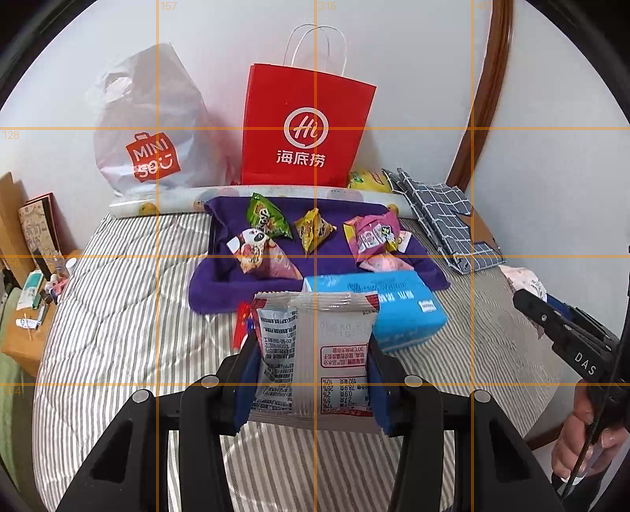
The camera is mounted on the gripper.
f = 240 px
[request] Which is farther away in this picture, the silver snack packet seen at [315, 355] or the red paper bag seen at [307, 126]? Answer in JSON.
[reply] {"value": "red paper bag"}
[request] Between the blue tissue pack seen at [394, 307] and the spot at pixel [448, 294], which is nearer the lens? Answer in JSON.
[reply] {"value": "blue tissue pack seen at [394, 307]"}
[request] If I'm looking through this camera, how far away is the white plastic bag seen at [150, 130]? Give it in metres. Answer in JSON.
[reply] {"value_m": 0.269}
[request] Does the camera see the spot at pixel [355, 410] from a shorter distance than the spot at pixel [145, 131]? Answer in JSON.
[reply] {"value": true}
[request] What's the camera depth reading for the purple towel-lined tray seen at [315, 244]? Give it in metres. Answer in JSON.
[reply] {"value_m": 0.355}
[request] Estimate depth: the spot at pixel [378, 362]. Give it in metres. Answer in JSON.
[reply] {"value_m": 0.086}
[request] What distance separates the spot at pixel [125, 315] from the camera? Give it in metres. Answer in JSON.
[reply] {"value_m": 0.223}
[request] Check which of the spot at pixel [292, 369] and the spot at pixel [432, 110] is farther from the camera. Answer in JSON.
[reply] {"value": "spot at pixel [432, 110]"}
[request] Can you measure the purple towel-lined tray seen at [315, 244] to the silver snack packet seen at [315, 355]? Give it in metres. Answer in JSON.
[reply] {"value_m": 0.273}
